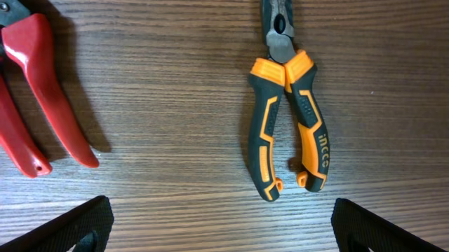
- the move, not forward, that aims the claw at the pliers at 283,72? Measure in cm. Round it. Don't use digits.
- Four centimetres to the right, four centimetres up
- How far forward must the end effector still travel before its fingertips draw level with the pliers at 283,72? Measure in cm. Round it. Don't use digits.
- Six centimetres
